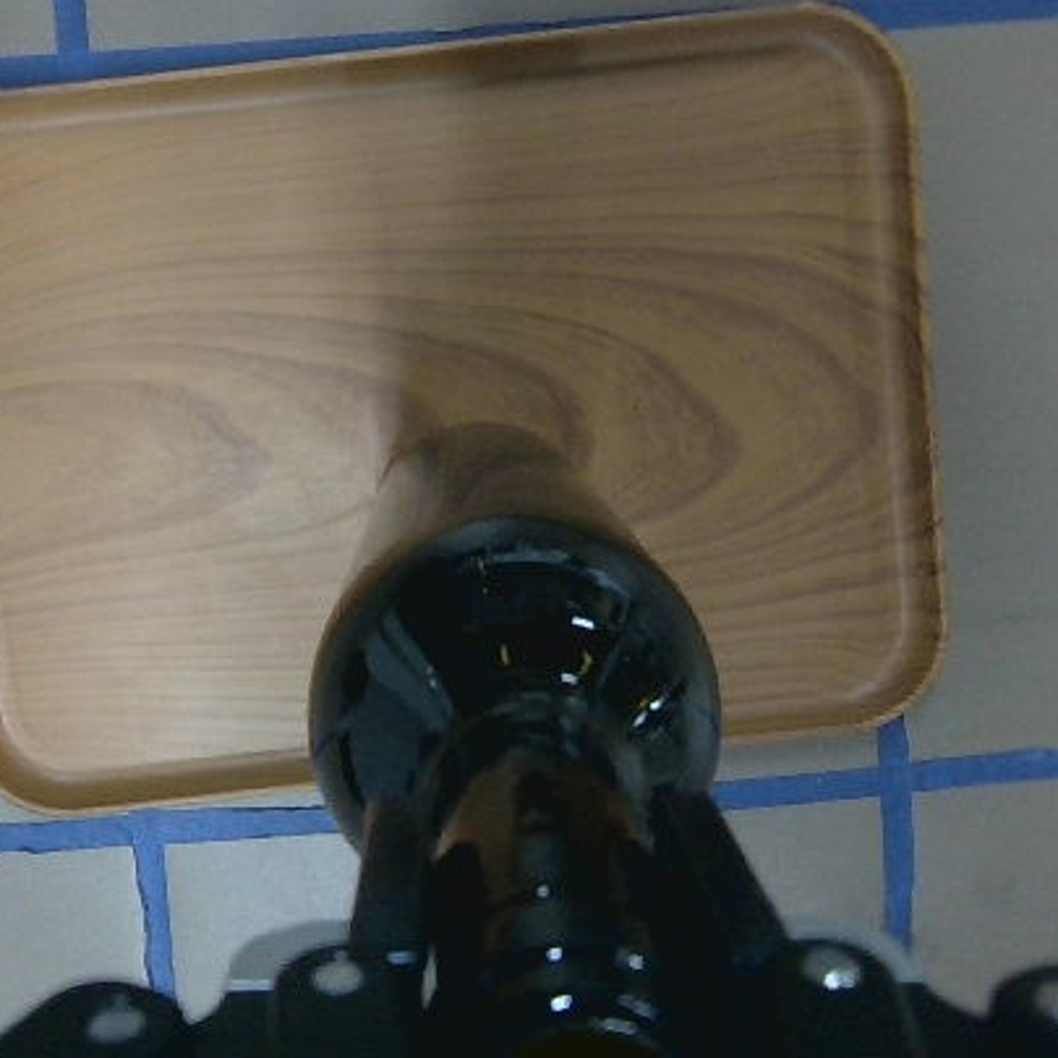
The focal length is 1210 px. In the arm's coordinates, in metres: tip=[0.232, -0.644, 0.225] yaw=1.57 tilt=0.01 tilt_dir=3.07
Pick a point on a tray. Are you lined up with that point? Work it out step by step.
Tray: pixel (189, 293)
Spot straight below the gripper: (542, 868)
Gap right in the image ≈ -0.091 m
Gap up in the image ≈ 0.081 m
Image right, in the arm's axes = (cos(yaw), sin(yaw)) = (cos(1.57), sin(1.57)) = (0.001, 1.000)
Image up, in the arm's axes = (-sin(yaw), cos(yaw)) = (-1.000, 0.001)
Move = gap right × image right + gap up × image up = -0.091 × (0.001, 1.000) + 0.081 × (-1.000, 0.001) = (-0.081, -0.091) m
Target = tip + move = (0.232, -0.644) + (-0.081, -0.091) = (0.151, -0.735) m
Length of the move = √((-0.081)² + (-0.091)²) = 0.122 m
Lined up (within 0.02 m)? 0.122 ≥ 0.02, so no
